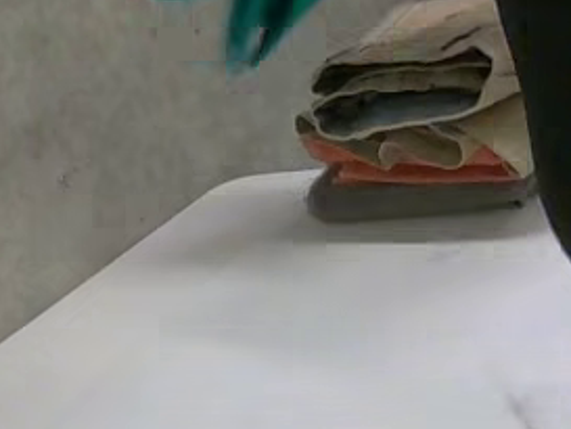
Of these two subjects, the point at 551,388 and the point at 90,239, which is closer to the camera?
the point at 551,388

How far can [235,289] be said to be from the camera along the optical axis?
2.338ft

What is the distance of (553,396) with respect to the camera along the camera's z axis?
46.1 centimetres

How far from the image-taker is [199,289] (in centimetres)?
73.8

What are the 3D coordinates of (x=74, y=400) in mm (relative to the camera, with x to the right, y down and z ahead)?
(-159, 140, 609)

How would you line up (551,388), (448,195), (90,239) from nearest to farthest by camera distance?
(551,388)
(448,195)
(90,239)

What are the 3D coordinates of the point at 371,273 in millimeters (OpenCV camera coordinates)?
(65, 45, 664)

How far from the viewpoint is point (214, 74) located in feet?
3.456

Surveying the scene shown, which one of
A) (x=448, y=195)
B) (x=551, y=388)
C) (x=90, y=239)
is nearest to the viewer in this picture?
(x=551, y=388)

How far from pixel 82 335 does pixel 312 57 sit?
662 millimetres

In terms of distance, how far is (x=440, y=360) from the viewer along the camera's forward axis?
52.2cm

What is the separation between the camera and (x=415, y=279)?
63.0cm

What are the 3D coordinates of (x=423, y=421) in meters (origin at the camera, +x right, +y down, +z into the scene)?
(0.073, 0.113, 0.472)

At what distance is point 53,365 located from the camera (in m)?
0.683

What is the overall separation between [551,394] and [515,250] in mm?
182

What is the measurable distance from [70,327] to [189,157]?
1.050 feet

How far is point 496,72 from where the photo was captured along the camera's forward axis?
590 mm

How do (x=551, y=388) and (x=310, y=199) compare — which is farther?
(x=310, y=199)

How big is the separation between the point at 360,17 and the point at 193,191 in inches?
20.35

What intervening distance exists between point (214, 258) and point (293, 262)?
10.5 centimetres

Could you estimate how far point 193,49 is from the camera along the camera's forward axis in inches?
40.34

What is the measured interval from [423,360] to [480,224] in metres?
0.189

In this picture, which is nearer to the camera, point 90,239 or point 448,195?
point 448,195
